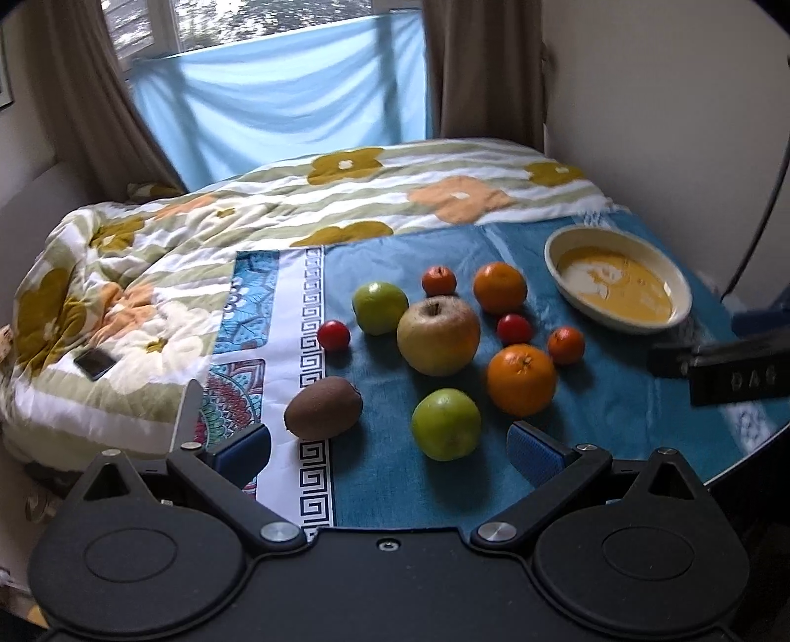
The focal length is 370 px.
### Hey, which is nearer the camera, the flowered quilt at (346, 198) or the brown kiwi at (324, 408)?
the brown kiwi

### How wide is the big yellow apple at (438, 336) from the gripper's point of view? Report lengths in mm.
72 mm

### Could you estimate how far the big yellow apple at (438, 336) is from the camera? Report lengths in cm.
29.9 cm

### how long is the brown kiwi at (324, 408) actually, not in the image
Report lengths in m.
0.065 m

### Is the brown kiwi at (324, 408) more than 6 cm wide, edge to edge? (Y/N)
N

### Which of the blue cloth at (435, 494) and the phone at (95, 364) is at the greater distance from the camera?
the phone

